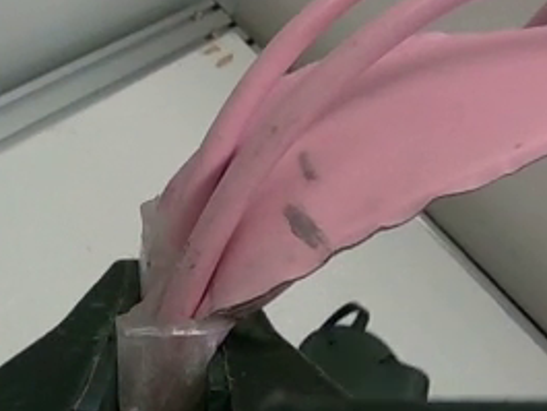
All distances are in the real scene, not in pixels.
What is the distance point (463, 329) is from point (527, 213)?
0.157 m

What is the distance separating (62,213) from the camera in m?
0.688

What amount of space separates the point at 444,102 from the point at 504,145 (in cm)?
1.0

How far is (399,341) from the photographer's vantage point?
0.786 m

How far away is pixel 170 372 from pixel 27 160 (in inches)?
25.00

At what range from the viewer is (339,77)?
11.1 cm

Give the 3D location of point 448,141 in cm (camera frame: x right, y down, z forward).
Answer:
(2.2, -0.8, 10.6)

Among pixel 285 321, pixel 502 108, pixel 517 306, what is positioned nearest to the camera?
pixel 502 108

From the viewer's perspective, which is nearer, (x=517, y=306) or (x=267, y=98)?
(x=267, y=98)

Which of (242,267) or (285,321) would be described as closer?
(242,267)

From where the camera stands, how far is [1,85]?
75.7 centimetres

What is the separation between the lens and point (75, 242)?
67.8 cm

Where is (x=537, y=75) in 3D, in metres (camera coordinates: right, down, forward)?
(0.035, -0.017, 0.109)

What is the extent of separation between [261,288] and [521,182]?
823 mm

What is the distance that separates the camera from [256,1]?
0.968 meters

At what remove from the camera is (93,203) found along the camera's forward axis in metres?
0.708

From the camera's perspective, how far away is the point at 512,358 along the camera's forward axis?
845 millimetres

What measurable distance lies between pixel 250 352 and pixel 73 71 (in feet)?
2.432

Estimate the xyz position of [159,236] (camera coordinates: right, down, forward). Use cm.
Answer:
(-1.7, 0.5, 11.8)

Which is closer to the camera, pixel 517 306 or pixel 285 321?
pixel 285 321

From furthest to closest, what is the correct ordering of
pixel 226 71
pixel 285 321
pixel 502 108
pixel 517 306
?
pixel 517 306
pixel 226 71
pixel 285 321
pixel 502 108

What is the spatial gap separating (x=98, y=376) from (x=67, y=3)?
0.702 meters

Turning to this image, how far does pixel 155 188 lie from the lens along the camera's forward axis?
747 millimetres
